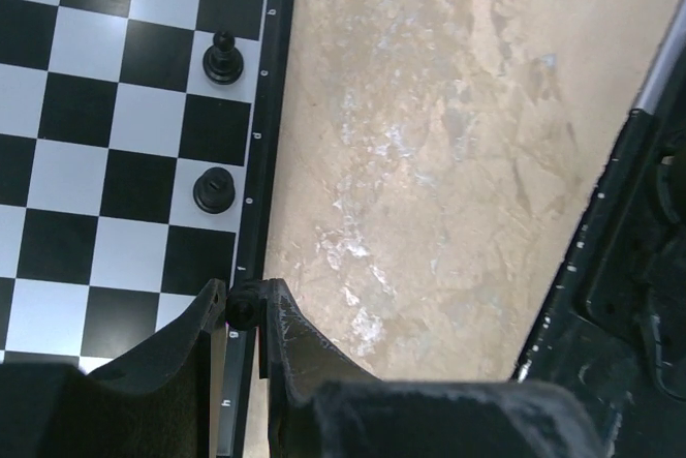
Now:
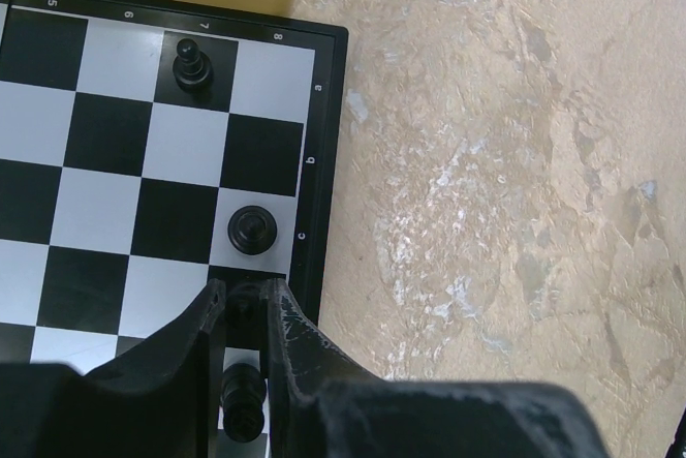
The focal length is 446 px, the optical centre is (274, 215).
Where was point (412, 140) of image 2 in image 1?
[358, 9]
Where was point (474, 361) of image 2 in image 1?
[408, 192]
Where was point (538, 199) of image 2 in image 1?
[461, 63]
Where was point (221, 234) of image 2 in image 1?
[197, 69]
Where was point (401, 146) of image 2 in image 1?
[348, 14]
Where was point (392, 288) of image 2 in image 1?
[340, 131]
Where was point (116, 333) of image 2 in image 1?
[107, 147]
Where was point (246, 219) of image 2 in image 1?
[218, 53]
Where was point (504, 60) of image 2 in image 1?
out of view
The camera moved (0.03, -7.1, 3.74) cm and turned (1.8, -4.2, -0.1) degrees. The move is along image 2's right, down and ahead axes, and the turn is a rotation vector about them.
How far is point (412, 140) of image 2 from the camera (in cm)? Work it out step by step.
In image 1: (358, 9)
Lens distortion: small
Without the rotation = (358, 9) rotated by (-1.8, 4.2, 0.1) degrees = (391, 23)
Shift in y = 23 - 140 = -117 px
Pixels from centre = 23 - 215 = -192 px
Depth = (focal length × move down - pixels from centre × move ahead) / shift = (446 × (-7.1) - (-192) × 3.74) / (-117) = (-3166.6 - (-718.08)) / (-117) = -2448.52 / (-117) = 20.9 cm
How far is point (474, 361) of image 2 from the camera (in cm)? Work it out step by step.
In image 1: (408, 192)
Lens distortion: small
Without the rotation = (408, 192) rotated by (-1.8, 4.2, 0.1) degrees = (444, 206)
Shift in y = 206 - 361 = -155 px
Pixels from centre = 206 - 215 = -9 px
Depth = (focal length × move down - pixels from centre × move ahead) / shift = (446 × (-7.1) - (-9) × 3.74) / (-155) = (-3166.6 - (-33.66)) / (-155) = -3132.94 / (-155) = 20.2 cm
